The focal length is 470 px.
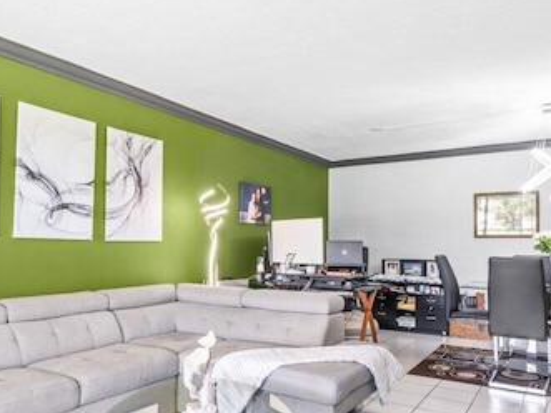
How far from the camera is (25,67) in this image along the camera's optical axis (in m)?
3.57

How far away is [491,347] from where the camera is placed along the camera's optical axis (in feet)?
18.6

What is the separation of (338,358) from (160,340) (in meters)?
1.41

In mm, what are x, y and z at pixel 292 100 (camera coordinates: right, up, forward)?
(159, 1056, 4885)

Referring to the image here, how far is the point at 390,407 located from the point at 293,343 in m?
0.88

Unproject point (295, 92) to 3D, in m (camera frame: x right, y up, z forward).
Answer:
(0.18, 1.08, 4.63)

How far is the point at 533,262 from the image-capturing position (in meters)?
4.24

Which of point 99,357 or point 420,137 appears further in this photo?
point 420,137

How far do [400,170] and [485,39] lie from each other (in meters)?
4.14

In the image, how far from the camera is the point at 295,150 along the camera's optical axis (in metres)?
7.08

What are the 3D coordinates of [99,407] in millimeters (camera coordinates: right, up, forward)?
(-1026, -1166, 2630)

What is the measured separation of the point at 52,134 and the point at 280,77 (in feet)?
6.38

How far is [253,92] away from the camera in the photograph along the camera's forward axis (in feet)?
15.1

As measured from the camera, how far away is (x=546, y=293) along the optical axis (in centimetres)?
436

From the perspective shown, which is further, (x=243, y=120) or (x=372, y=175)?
(x=372, y=175)

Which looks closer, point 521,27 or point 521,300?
point 521,27

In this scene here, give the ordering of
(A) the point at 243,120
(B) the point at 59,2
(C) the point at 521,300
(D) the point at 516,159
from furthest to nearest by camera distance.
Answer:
1. (D) the point at 516,159
2. (A) the point at 243,120
3. (C) the point at 521,300
4. (B) the point at 59,2

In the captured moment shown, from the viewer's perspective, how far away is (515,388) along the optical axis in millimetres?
3969

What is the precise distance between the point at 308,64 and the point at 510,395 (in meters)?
3.18

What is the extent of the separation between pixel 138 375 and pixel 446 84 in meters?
3.56

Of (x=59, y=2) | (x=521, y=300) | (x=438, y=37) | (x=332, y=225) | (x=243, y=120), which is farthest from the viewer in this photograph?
(x=332, y=225)

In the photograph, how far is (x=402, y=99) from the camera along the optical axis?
15.9 feet

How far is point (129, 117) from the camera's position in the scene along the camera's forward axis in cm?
438
